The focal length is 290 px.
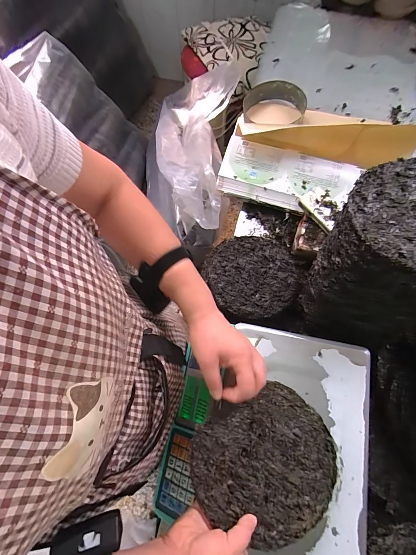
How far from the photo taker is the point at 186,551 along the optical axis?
0.330m

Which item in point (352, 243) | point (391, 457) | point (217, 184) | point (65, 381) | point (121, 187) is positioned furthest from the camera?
point (217, 184)

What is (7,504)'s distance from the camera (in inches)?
6.34

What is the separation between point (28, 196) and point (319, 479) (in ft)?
1.594

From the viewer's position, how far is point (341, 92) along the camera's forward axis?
34.90 inches

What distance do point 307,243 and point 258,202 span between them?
0.170 m

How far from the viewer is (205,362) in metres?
0.400

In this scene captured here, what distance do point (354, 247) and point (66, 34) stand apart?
1542mm

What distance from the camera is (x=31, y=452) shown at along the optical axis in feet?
0.552

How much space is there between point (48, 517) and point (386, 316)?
489mm

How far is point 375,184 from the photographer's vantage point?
1.450 ft

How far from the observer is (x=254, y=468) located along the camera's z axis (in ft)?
1.340

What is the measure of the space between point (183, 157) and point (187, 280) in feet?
2.704

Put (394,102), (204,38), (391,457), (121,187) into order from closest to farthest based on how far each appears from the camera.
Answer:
(121,187)
(391,457)
(394,102)
(204,38)

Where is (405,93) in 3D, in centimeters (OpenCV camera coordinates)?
(59.8, -55.8, 89.2)

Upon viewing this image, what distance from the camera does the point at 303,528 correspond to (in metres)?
0.387

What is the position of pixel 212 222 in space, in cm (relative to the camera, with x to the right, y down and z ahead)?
(1.2, -14.8, 80.2)

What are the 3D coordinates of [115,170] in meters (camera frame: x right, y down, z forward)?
(-0.119, -0.136, 0.376)

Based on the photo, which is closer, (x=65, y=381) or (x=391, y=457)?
(x=65, y=381)

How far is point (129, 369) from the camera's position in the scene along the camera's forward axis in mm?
283

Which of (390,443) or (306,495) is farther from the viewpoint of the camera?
(390,443)

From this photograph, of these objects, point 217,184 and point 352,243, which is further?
point 217,184

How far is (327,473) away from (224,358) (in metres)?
0.227
